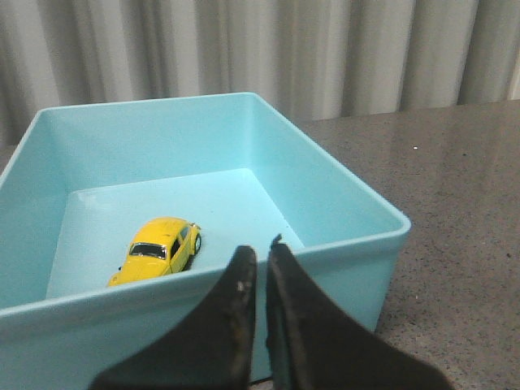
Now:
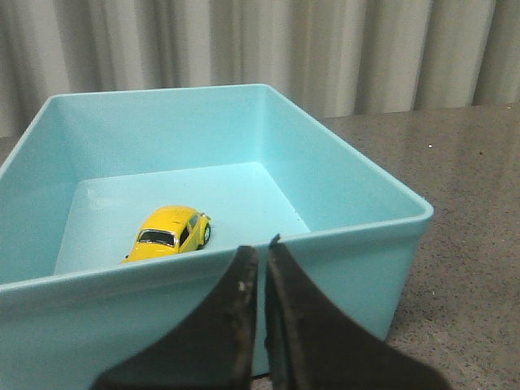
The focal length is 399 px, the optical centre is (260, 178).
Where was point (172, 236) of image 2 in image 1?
[163, 249]
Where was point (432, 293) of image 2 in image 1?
[415, 297]
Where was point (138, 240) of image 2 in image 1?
[130, 253]
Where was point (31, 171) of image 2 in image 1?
[23, 188]
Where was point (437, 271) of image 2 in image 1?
[420, 275]
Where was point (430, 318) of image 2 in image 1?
[413, 322]
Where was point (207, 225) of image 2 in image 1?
[198, 235]
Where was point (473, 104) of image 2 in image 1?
[458, 103]
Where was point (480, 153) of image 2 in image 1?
[464, 154]
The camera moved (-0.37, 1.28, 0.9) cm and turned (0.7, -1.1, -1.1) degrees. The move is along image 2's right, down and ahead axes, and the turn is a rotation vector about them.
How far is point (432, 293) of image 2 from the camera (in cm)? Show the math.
Same point in image 1: (415, 297)
Lens distortion: small
Without the rotation = (415, 297) rotated by (-0.7, 1.1, 1.1) degrees = (422, 306)
Shift in y = 306 - 293 = 13 px
Pixels from centre = 306 - 178 = 128 px
Depth = (focal length * move down - pixels from centre * move ahead) / shift = (399 * 1.28 - 128 * 0.9) / 13 = (510.72 - 115.2) / 13 = 395.52 / 13 = 30.4 cm
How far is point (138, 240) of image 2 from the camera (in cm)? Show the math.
Same point in image 1: (130, 253)
Lens distortion: small
Without the rotation = (130, 253) rotated by (-0.7, 1.1, 1.1) degrees = (137, 255)
Shift in y = 255 - 240 = 15 px
Pixels from centre = 255 - 178 = 77 px
Depth = (focal length * move down - pixels from centre * move ahead) / shift = (399 * 1.28 - 77 * 0.9) / 15 = (510.72 - 69.3) / 15 = 441.42 / 15 = 29.4 cm
